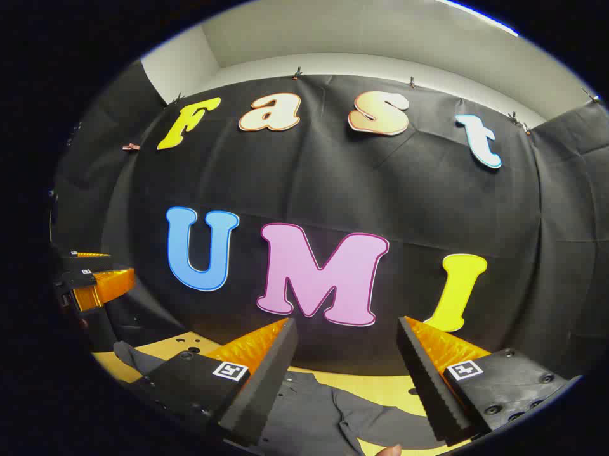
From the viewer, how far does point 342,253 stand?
52.4 centimetres

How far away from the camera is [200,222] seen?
60.7 cm

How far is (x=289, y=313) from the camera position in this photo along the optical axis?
552 mm

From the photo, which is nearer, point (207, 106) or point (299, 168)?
point (299, 168)

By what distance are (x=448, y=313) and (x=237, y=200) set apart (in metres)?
0.77

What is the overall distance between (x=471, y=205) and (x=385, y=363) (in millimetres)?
672

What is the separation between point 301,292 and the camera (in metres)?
0.54

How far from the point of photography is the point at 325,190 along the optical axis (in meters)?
0.56

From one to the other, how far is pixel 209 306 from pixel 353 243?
1.819 ft

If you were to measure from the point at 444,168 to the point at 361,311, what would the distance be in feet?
1.82

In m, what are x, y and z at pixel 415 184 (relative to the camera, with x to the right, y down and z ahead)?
(0.312, -0.145, 0.505)

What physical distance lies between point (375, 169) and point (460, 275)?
440 mm

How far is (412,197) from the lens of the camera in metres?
0.50

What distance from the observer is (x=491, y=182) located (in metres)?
0.45

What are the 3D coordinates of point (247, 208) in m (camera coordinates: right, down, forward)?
(-0.176, -0.068, 0.598)

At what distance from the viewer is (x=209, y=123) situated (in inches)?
25.20

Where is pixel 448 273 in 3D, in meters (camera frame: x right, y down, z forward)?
(0.404, 0.151, 0.460)

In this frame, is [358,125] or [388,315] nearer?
[388,315]

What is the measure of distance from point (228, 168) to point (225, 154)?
0.06 meters

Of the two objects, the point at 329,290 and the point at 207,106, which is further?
the point at 207,106

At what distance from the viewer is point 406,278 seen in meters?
0.49
